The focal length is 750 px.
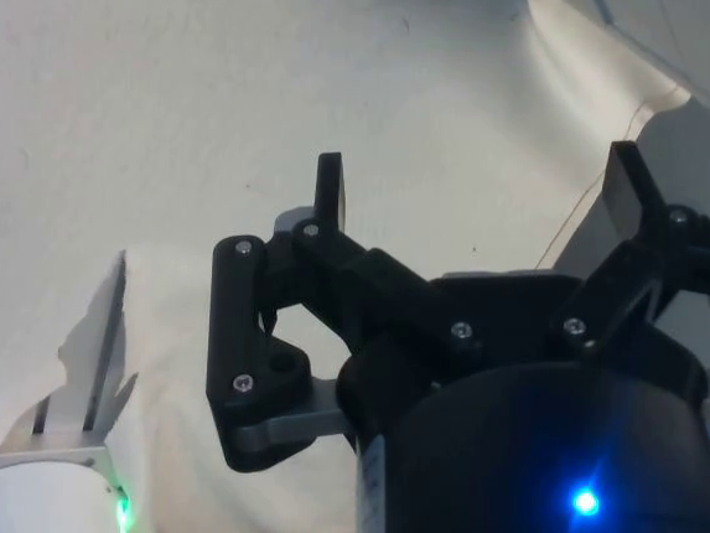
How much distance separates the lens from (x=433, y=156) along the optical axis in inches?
24.23

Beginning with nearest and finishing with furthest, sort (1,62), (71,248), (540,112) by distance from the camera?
(1,62) → (71,248) → (540,112)

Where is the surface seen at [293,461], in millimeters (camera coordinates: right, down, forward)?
(-66, 207, 802)

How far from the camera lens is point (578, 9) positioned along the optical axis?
51.0 cm

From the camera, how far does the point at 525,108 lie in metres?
0.612

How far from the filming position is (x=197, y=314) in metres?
0.631

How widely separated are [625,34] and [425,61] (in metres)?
0.145

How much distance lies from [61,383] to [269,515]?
0.318 metres

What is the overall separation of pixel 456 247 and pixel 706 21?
36.9cm

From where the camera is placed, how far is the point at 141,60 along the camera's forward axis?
483mm

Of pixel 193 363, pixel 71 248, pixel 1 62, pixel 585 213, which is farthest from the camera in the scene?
pixel 585 213

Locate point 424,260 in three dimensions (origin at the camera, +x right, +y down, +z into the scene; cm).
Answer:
(6.4, -0.5, 69.1)

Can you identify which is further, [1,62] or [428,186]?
[428,186]

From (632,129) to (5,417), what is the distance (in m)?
0.583

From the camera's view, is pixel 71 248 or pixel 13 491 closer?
pixel 71 248

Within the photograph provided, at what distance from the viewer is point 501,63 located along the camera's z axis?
1.888ft

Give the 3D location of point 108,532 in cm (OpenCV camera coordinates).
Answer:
(-20.8, 22.4, 64.5)

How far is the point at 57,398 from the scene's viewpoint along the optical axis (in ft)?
2.078

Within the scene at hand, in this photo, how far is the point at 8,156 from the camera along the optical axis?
1.615 ft

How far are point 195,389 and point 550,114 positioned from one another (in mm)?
392

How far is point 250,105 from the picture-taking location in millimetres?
529

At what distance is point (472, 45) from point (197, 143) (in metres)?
0.213

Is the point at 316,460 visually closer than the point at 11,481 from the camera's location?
No
